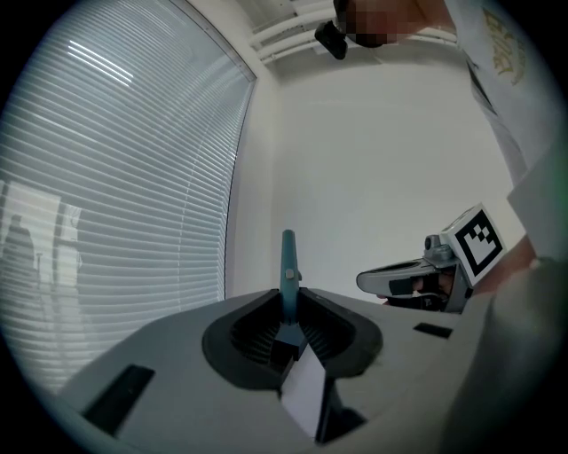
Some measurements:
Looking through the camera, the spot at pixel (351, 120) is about 62.8 centimeters away.
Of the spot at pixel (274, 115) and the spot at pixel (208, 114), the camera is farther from the spot at pixel (274, 115).
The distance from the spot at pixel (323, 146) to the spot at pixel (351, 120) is 26.5 centimeters.
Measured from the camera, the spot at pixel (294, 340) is 36.3 centimeters away.
